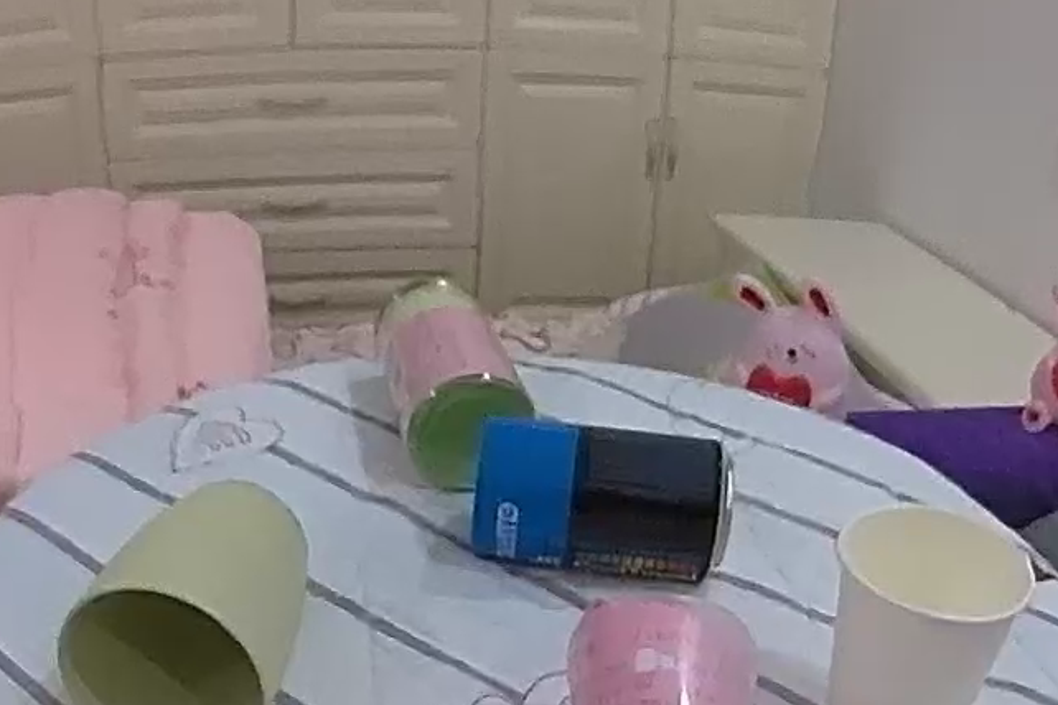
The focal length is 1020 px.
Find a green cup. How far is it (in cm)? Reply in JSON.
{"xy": [175, 654], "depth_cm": 38.3}
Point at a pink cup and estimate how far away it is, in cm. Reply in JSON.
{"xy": [661, 677], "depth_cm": 31.3}
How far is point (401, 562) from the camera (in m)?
0.46
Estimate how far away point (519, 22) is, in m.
1.93
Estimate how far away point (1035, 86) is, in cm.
138.7
